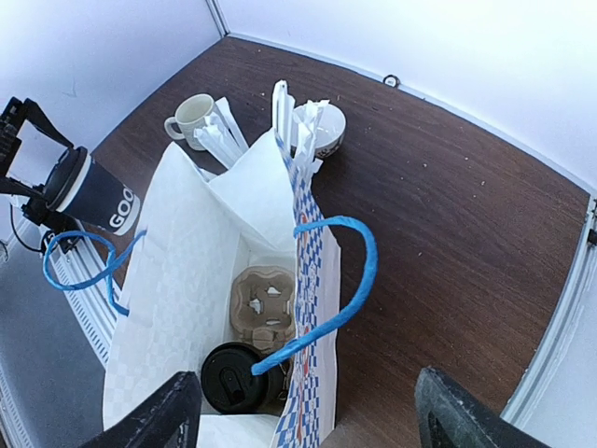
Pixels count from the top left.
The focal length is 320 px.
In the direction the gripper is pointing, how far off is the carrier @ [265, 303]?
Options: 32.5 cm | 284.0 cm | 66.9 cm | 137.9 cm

32.5 cm

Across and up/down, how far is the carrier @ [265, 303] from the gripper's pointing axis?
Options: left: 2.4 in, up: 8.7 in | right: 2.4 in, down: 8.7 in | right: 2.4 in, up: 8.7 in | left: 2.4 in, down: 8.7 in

left: 2.4 in, down: 8.7 in

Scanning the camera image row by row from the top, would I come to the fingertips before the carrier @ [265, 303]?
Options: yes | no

no

